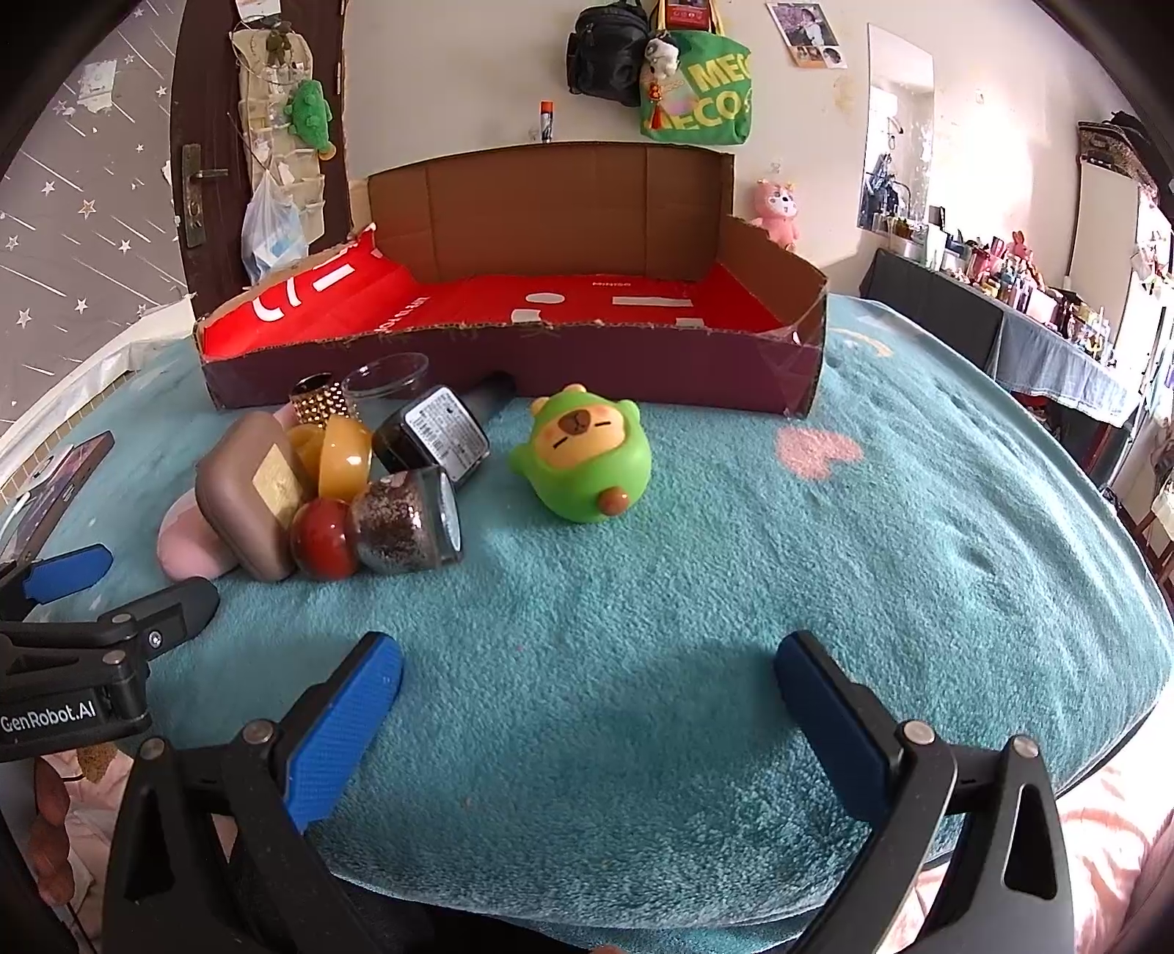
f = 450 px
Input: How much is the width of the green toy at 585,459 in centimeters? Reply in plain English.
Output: Around 4.0 centimeters across.
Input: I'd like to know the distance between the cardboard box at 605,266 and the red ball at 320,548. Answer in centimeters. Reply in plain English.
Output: Straight line: 38.1 centimeters.
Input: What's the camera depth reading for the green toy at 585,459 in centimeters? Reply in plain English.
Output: 13.2 centimeters.
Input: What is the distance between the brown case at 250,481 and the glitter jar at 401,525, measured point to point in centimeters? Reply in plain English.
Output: Around 5.3 centimeters, point to point.
